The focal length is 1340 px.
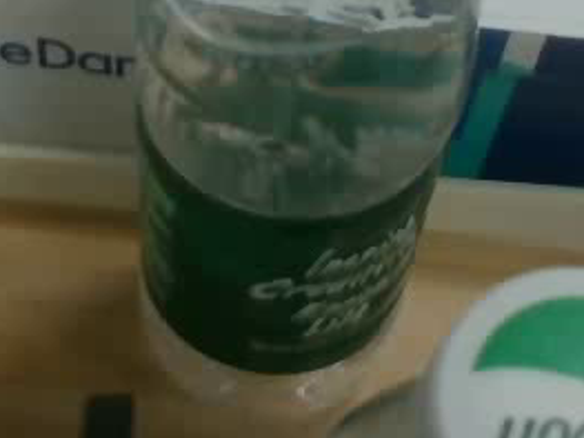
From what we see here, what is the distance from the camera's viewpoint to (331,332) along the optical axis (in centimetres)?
28.4

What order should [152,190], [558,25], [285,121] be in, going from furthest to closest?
1. [558,25]
2. [152,190]
3. [285,121]

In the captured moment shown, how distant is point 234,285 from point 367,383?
0.079 m

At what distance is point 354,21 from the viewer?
0.210m

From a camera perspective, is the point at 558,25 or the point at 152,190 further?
the point at 558,25

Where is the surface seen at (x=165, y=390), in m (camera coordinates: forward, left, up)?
(0.326, 0.031, -0.042)

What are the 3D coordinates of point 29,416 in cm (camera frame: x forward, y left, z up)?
(32.0, 6.3, -4.7)

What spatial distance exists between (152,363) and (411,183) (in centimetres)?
10.9

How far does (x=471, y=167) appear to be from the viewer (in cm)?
35.3

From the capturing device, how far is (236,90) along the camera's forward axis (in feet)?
0.726

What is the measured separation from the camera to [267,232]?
248 millimetres

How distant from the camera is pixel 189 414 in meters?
0.324

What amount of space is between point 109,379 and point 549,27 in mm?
132

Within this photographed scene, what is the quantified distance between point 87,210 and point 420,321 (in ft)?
0.297

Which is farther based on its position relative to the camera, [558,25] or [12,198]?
[12,198]

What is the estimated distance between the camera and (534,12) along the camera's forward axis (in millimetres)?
305

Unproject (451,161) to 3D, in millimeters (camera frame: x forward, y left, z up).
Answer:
(351, -41, 15)

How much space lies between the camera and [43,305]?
1.097 feet

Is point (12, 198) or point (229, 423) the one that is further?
point (12, 198)

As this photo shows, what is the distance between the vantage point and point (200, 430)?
0.322m

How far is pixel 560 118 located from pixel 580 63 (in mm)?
23

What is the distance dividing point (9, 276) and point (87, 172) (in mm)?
33

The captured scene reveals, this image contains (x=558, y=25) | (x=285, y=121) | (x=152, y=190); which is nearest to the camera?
(x=285, y=121)
